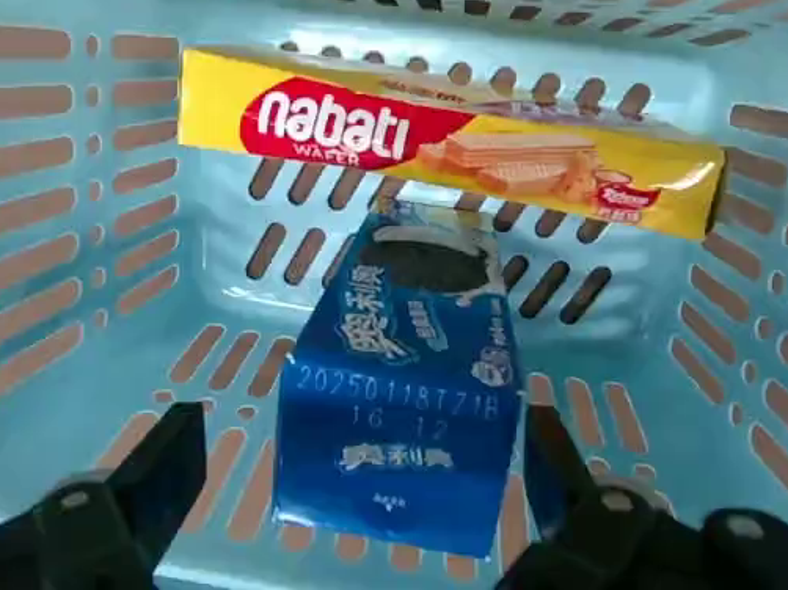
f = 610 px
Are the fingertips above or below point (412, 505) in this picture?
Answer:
Above.
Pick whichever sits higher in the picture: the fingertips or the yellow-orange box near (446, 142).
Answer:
The yellow-orange box near (446, 142).
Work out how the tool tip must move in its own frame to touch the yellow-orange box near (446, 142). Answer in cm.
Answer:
Right: 2.3 centimetres, then up: 7.1 centimetres, then forward: 6.7 centimetres.
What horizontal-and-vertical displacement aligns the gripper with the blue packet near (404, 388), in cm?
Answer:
Right: 0.9 centimetres, then up: 0.9 centimetres.
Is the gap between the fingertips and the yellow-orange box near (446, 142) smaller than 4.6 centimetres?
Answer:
No.
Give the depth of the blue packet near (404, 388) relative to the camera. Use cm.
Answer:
15.4 centimetres.
